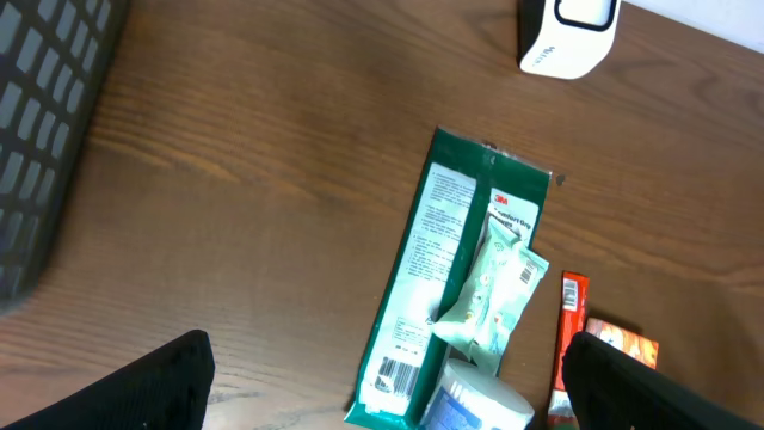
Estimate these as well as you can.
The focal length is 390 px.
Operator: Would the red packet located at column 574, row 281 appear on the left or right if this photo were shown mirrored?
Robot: left
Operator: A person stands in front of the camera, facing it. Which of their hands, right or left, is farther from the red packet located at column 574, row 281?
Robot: right
